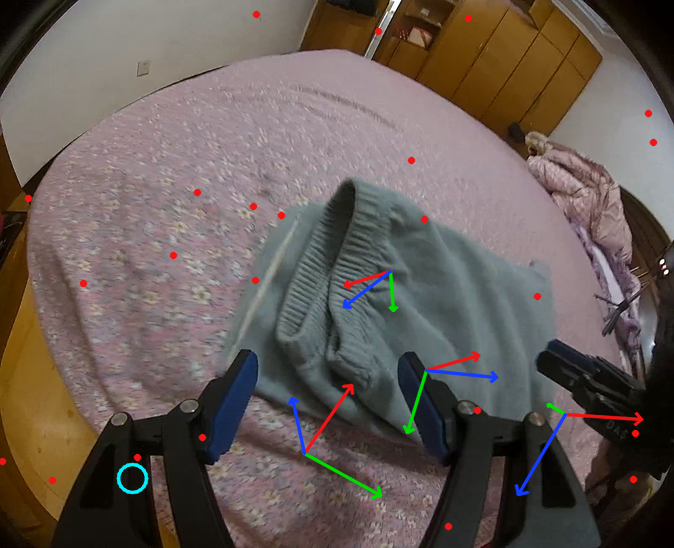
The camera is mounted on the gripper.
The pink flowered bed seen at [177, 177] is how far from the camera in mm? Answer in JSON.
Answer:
{"estimate_mm": 178}
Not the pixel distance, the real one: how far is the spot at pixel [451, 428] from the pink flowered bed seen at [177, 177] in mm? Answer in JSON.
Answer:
{"estimate_mm": 242}
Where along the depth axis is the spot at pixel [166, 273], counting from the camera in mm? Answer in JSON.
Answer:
{"estimate_mm": 139}
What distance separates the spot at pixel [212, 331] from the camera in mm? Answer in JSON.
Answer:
{"estimate_mm": 134}
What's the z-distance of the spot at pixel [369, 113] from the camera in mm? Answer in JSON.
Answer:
{"estimate_mm": 363}
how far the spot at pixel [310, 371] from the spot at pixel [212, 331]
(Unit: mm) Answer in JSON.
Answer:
{"estimate_mm": 59}
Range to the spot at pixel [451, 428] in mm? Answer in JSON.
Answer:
{"estimate_mm": 66}
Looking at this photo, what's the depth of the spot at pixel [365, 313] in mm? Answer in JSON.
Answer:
{"estimate_mm": 148}
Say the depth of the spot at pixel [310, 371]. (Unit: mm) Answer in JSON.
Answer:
{"estimate_mm": 130}
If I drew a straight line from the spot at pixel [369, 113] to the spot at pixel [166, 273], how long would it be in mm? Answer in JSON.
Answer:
{"estimate_mm": 401}
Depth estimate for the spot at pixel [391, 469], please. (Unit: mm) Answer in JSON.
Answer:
{"estimate_mm": 132}
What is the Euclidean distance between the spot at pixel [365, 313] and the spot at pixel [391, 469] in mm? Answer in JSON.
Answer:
{"estimate_mm": 103}
